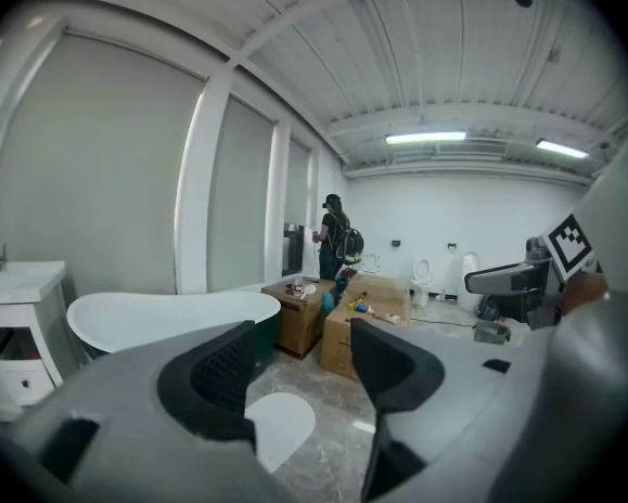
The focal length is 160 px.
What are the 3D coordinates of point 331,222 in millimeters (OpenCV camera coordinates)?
(211, -346, 1942)

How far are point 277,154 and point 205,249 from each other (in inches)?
57.35

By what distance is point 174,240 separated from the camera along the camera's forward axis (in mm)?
1065

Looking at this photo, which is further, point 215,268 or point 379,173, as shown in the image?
point 379,173

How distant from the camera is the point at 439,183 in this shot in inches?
109.78

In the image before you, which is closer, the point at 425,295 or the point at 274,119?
the point at 274,119

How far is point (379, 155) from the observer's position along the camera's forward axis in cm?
312.3

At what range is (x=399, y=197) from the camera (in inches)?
126.50

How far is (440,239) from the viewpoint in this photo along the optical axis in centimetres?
289.6

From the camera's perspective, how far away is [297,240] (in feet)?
8.937

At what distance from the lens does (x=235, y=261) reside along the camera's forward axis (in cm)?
163.2

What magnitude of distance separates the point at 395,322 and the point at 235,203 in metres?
1.808

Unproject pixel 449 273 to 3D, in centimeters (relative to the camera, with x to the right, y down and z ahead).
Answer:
(278.2, 48.4, 284.9)

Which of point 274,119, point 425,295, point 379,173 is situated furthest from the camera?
point 379,173

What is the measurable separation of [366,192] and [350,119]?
5.667ft

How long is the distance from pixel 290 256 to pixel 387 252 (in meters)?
2.139

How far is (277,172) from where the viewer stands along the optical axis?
1.852 metres

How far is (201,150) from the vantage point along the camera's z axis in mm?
1037

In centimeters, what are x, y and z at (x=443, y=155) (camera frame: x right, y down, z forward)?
(240.7, -172.3, 230.7)

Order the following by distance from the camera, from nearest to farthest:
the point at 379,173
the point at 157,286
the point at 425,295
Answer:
the point at 157,286 → the point at 425,295 → the point at 379,173

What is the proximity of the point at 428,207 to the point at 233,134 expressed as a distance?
11.846 feet

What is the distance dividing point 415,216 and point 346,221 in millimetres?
2101

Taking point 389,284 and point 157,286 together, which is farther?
point 389,284
